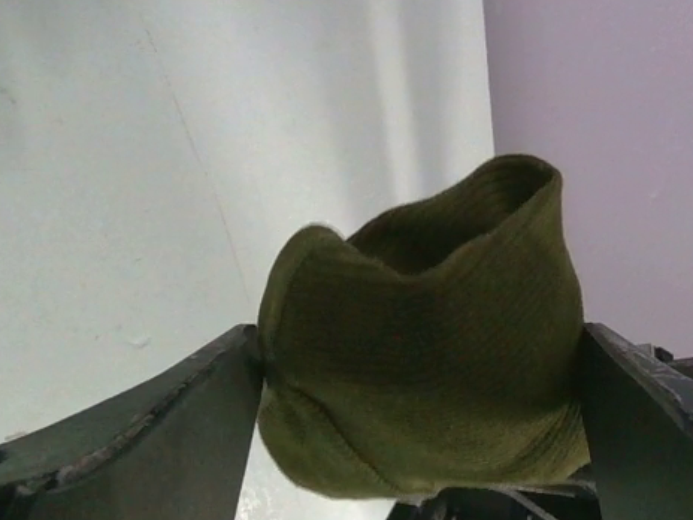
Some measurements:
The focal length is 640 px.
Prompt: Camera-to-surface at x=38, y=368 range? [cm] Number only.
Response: 22.3

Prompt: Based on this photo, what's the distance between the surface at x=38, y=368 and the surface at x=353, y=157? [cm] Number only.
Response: 23.2

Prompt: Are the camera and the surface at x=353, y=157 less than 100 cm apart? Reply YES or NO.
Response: YES

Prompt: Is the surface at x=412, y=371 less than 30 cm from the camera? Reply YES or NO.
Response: YES

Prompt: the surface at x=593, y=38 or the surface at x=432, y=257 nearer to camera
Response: surface at x=432, y=257

